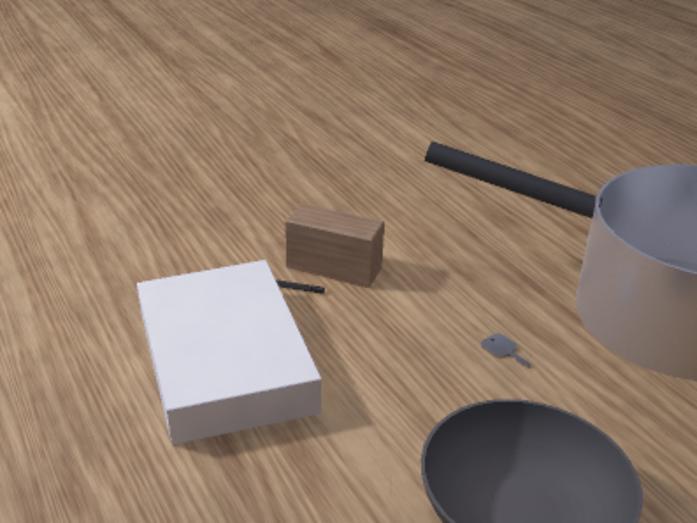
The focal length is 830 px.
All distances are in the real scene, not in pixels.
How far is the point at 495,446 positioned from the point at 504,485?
33mm

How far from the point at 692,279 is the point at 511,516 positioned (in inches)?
10.10

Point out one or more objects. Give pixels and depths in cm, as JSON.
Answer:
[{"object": "bowl", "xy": [531, 485], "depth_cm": 68.7}, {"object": "block", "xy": [334, 244], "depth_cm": 88.7}, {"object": "pot", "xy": [690, 236], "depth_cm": 93.5}, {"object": "box", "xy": [227, 351], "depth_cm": 74.6}]

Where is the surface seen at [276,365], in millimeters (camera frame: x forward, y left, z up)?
(733, 66, -93)

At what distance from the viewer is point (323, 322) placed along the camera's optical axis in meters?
0.854

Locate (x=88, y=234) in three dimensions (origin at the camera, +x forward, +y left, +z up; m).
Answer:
(0.977, 0.316, 0.033)

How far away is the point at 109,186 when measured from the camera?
3.512 ft

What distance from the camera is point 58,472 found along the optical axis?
676mm

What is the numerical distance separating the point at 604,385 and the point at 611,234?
0.450 feet

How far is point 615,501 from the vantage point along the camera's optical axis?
0.651 m

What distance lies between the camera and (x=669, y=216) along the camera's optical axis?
927mm

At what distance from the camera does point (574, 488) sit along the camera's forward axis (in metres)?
0.679

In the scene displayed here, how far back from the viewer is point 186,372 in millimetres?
721

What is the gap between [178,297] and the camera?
810mm
